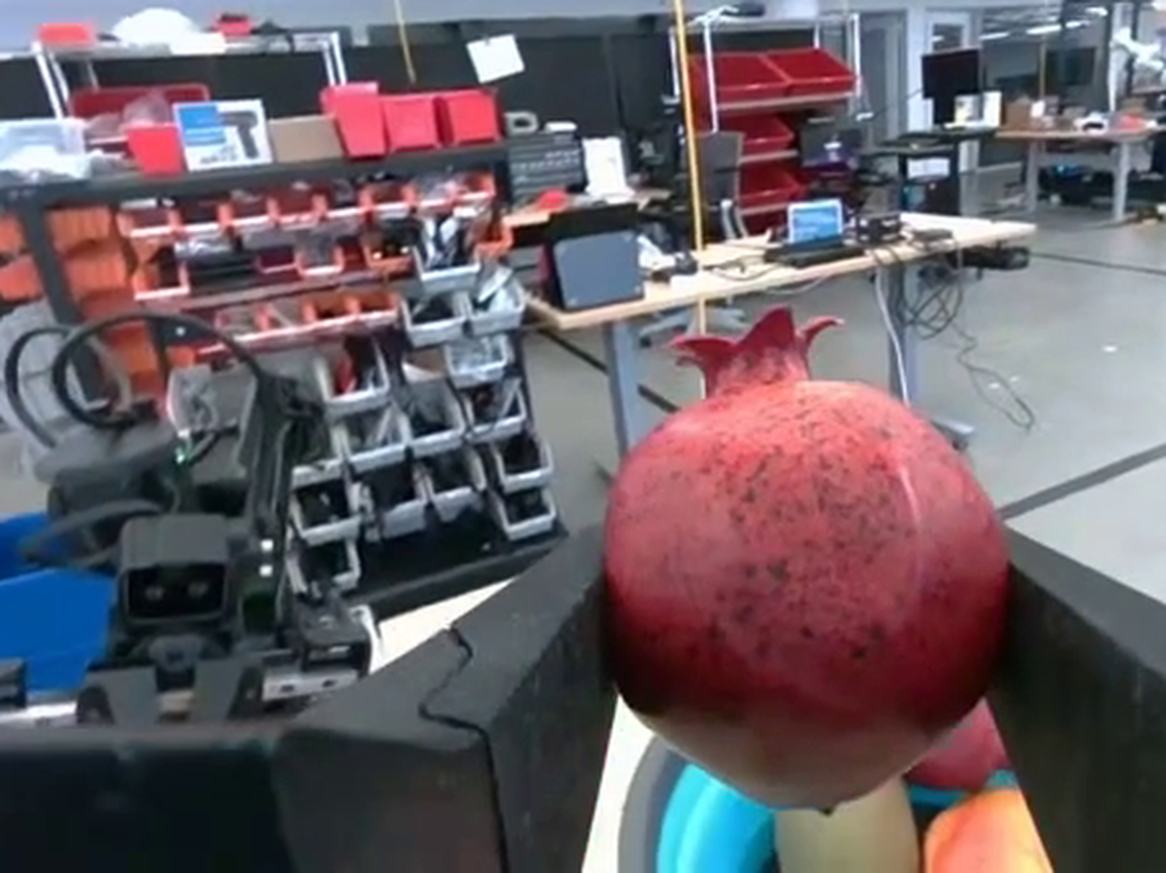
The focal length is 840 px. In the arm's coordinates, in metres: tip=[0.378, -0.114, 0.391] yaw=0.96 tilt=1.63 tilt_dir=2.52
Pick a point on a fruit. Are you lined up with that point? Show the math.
Fruit: at (804, 552)
Going straight down, the gripper lands at: (789, 558)
Gap right in the image ≈ 0.000 m
Gap up in the image ≈ -0.023 m
Image right, in the arm's axes = (cos(yaw), sin(yaw)) = (cos(0.96), sin(0.96)) = (0.574, 0.819)
Image up, in the arm's axes = (-sin(yaw), cos(yaw)) = (-0.819, 0.574)
Move = gap right × image right + gap up × image up = 0.000 × (0.574, 0.819) + (-0.023) × (-0.819, 0.574) = (0.019, -0.013) m
New position = tip + move = (0.378, -0.114) + (0.019, -0.013) = (0.397, -0.127) m
Distance to move = √(0.019² + (-0.013)²) = 0.023 m
Lined up (within 0.02 m)? 0.023 ≥ 0.02, so no
